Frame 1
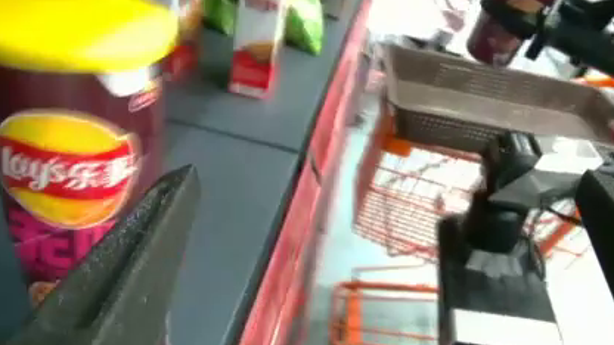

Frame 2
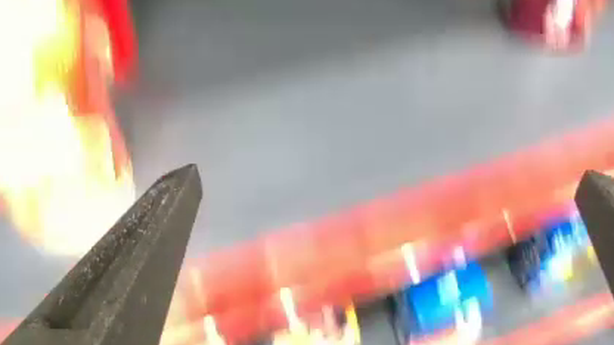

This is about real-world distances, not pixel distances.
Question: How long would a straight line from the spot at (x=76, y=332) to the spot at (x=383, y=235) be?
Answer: Around 22.3 centimeters.

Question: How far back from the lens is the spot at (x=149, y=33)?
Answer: 38.0 centimeters.

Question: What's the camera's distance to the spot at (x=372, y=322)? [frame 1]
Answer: The spot at (x=372, y=322) sits about 150.0 centimeters away.

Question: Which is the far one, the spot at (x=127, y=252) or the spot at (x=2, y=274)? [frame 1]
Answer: The more distant is the spot at (x=2, y=274).

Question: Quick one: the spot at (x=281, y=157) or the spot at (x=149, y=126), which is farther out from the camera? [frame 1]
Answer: Looks like the spot at (x=281, y=157).

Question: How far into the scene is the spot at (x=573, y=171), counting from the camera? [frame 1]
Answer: Estimated at 59.5 centimeters.

